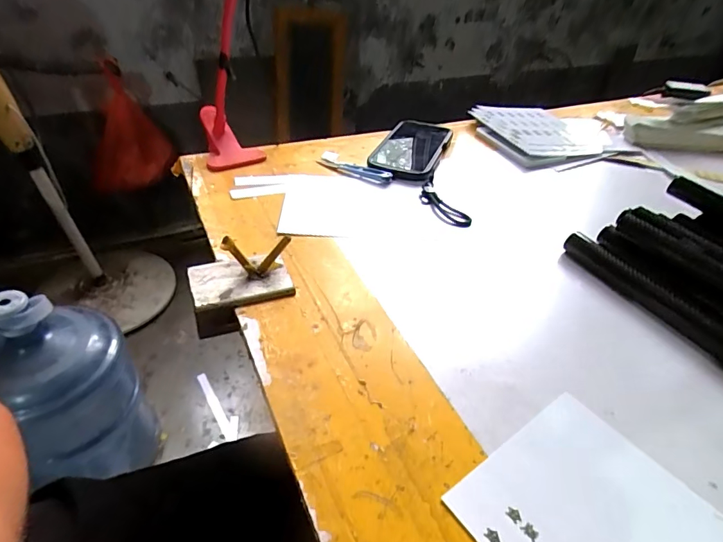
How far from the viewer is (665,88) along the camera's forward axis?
82.9 cm

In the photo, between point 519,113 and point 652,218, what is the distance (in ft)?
1.238

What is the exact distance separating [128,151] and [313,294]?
127.9 centimetres

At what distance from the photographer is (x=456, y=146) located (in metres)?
0.613

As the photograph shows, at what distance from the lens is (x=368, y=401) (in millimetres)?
299

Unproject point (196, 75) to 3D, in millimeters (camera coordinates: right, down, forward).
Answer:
(-563, -669, 1512)

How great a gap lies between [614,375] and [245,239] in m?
0.340

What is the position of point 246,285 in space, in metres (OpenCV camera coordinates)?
(-0.097, 0.012, 0.372)

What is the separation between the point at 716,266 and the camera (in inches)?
15.10

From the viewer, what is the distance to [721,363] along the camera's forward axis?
34.7 centimetres

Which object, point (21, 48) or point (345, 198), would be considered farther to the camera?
point (21, 48)

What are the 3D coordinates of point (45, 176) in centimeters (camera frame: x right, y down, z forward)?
(-76.6, -22.8, 107.2)

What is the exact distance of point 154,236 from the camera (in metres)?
1.474

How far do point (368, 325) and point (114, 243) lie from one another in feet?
4.383

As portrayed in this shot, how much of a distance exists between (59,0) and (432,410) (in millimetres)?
1408

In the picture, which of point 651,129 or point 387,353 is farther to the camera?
point 651,129

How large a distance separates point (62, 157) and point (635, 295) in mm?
1493

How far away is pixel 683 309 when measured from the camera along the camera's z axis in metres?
0.375

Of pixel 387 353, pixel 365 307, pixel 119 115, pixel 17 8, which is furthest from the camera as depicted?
pixel 119 115

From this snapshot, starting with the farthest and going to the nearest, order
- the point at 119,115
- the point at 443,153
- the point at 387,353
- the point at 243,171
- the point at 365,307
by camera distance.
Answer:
the point at 119,115 → the point at 443,153 → the point at 243,171 → the point at 365,307 → the point at 387,353

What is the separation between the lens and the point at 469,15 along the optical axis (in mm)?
1630

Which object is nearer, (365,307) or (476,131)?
(365,307)

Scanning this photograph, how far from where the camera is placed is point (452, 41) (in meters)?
1.672
